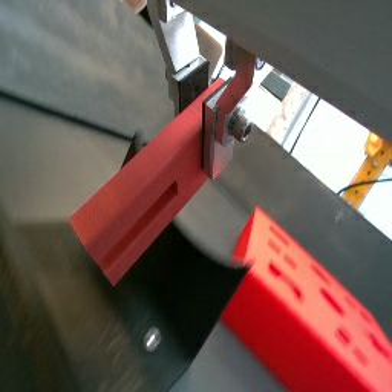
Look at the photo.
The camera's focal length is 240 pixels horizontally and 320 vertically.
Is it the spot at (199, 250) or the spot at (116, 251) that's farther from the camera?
the spot at (199, 250)

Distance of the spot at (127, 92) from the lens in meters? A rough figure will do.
0.43 meters

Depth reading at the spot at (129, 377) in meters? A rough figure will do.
0.13 meters

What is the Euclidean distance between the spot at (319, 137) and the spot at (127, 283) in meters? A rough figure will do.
2.08 meters

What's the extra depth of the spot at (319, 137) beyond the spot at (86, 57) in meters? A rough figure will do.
1.55 meters

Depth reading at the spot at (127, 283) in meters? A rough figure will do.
0.18 meters

